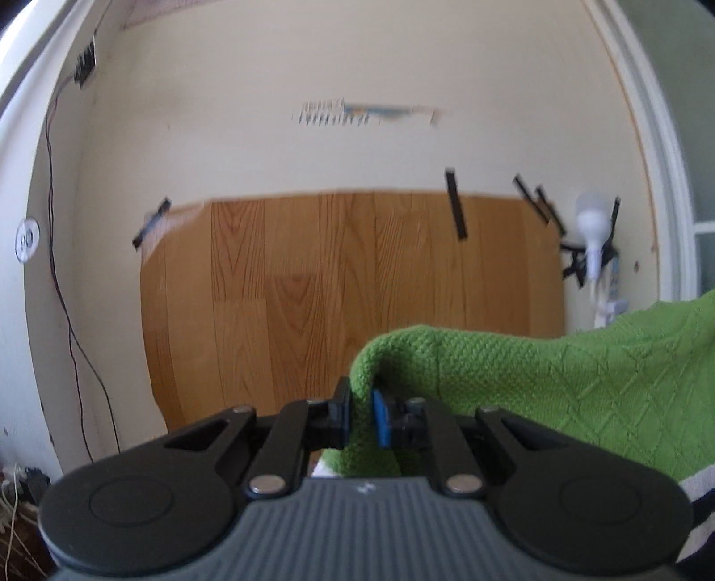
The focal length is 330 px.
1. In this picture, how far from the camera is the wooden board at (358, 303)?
0.540m.
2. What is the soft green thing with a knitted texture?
A green knitted fabric or garment
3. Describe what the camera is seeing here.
A dark gripper fills the bottom of the view, with a green knitted fabric hanging at its fingertips and stretching off to the right. Behind it is a wood-grain panel against a pale wall, with strips of black tape near its top edge. A thin cable runs down the wall on the left, and a white object with a rounded top stands to the right of the panel.
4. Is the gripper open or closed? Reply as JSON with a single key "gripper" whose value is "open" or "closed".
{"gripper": "closed"}
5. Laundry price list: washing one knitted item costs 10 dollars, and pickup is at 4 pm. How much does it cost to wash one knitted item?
Washing one knitted item costs 10 dollars.
